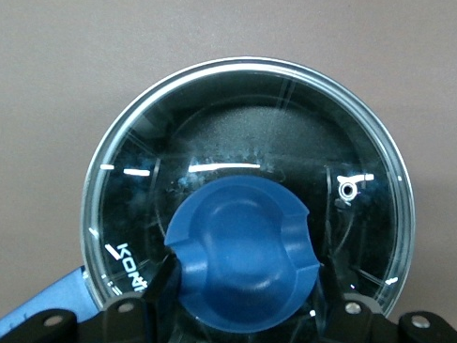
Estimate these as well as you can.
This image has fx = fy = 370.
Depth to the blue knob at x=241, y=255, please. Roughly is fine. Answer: 14 centimetres
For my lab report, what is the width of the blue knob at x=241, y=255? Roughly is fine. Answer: 5 centimetres
